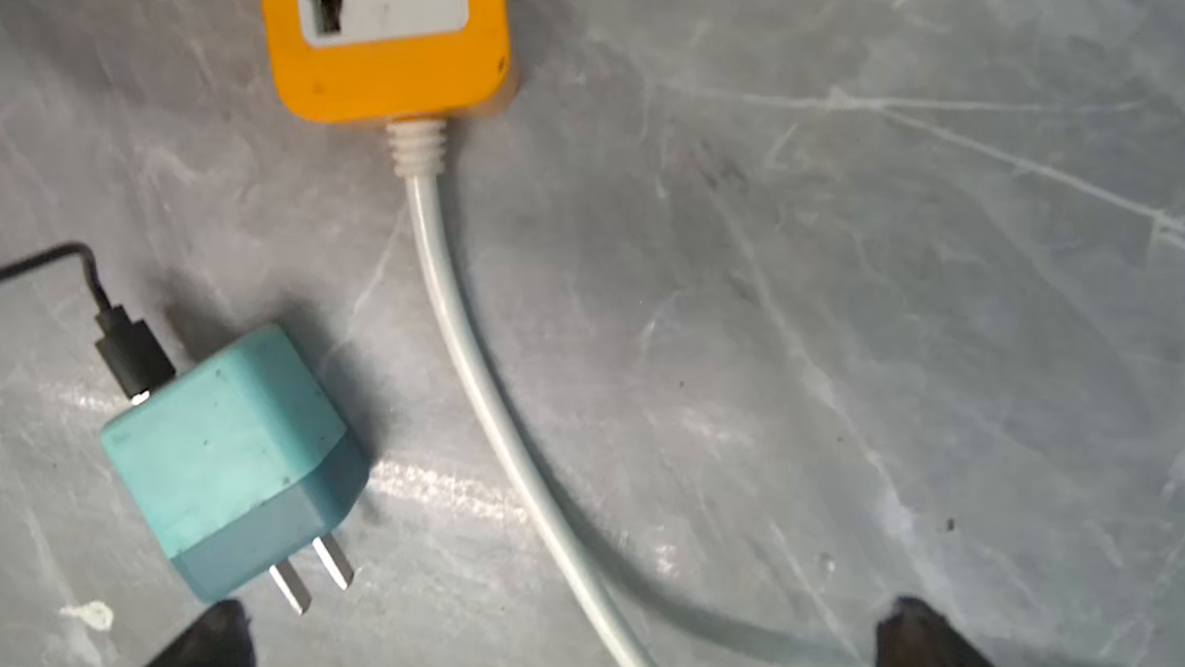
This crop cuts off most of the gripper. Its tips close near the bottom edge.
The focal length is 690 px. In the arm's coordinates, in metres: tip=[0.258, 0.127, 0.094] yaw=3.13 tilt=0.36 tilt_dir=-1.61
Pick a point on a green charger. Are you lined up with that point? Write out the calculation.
Green charger: pixel (243, 465)
Where the gripper would land: (568, 415)
Offset right in the image: about -0.072 m
Offset up in the image: about -0.002 m
Image right, in the arm's axes = (cos(yaw), sin(yaw)) = (cos(3.13), sin(3.13)) = (-1.000, 0.012)
Image up, in the arm's axes = (-sin(yaw), cos(yaw)) = (-0.012, -1.000)
Move = offset right * image right + offset up * image up = -0.072 * (-1.000, 0.012) + (-0.002) * (-0.012, -1.000) = (0.072, 0.001) m
New position = tip + move = (0.258, 0.127) + (0.072, 0.001) = (0.330, 0.128) m
Length of the move = sqrt(0.072^2 + 0.001^2) = 0.072 m
Lined up (within 0.02 m)? 0.072 >= 0.02, so no
